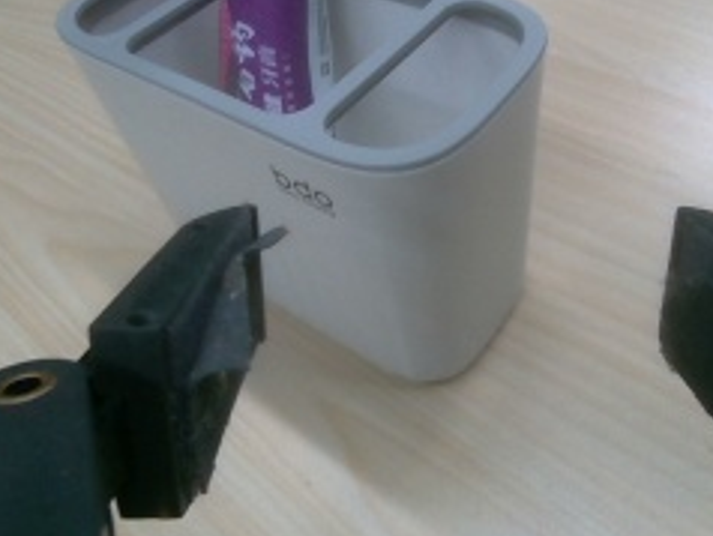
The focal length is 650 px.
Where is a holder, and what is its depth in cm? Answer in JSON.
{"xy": [369, 217], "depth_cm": 16.0}
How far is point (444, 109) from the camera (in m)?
0.212
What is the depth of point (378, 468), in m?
0.215
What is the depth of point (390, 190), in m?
0.150
